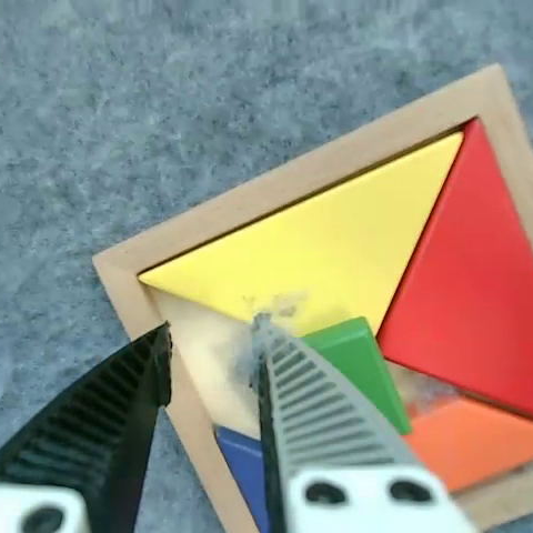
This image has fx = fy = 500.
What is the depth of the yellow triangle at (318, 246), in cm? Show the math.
Physical span ≈ 3.4 cm
Edge pixels: (299, 203), (350, 317)
Span in pixels = √((350 - 299)² + (317 - 203)²) = 125 px
Depth = focal length · physical span / span in pixels = 500 · 3.4 / 125 = 13.6 cm
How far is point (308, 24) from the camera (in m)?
0.138
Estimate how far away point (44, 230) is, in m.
0.152
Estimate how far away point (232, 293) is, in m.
0.140
